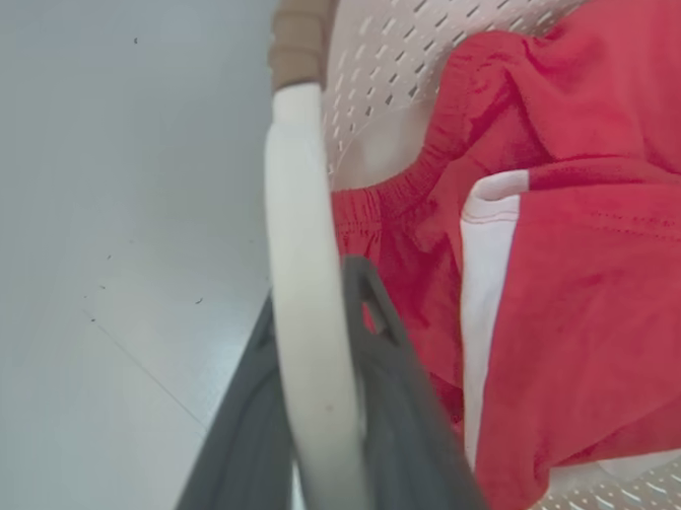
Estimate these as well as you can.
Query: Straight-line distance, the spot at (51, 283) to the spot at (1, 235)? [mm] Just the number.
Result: 31
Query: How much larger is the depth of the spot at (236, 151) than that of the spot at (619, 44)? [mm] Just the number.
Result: 55
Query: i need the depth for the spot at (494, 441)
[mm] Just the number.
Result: 175
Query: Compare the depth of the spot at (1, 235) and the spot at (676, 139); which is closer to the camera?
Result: spot at (676, 139)
